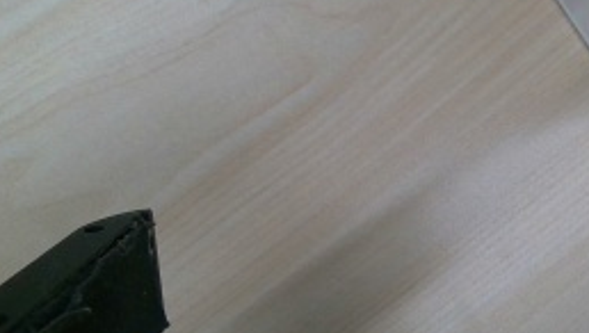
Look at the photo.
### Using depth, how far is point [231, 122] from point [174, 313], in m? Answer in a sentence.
A straight line from point [231, 122] to point [174, 313] would be 0.060 metres long.

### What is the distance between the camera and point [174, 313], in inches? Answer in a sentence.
The distance between the lens and point [174, 313] is 5.9 inches.

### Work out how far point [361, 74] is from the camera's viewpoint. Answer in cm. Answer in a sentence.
The estimated depth of point [361, 74] from the camera is 15.8 centimetres.

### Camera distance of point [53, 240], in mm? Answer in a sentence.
The estimated depth of point [53, 240] from the camera is 153 millimetres.

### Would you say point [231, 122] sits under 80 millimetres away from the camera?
Nope

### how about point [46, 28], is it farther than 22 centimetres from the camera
Nope

